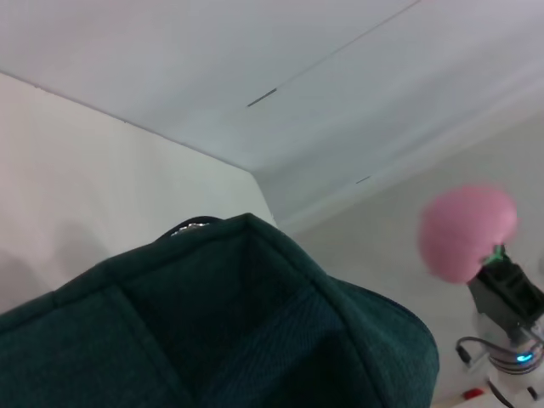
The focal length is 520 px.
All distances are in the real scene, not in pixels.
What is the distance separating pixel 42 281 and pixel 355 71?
0.487 meters

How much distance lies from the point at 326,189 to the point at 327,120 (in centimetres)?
44.7

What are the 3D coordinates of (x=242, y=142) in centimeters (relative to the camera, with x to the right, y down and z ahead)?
(-3.6, -9.5, 76.8)

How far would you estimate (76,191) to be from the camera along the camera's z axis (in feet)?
1.459

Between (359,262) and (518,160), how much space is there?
533 mm

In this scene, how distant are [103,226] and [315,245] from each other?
1202 mm

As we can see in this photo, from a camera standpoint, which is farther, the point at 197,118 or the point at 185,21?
the point at 197,118

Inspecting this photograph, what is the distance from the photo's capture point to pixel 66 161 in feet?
1.478

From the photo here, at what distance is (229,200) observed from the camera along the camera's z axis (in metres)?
0.763

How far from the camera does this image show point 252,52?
54.3 centimetres

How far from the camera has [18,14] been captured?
36.9 cm

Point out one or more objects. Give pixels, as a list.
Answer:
- peach [467,232]

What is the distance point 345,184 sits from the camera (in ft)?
4.253

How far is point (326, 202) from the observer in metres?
1.399

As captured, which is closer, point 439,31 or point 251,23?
point 251,23

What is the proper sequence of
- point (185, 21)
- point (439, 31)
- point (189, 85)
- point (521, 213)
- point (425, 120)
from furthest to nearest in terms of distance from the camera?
point (521, 213)
point (425, 120)
point (439, 31)
point (189, 85)
point (185, 21)

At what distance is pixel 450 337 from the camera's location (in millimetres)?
1542

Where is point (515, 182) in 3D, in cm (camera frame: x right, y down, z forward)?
(70.2, -6.8, 147.7)
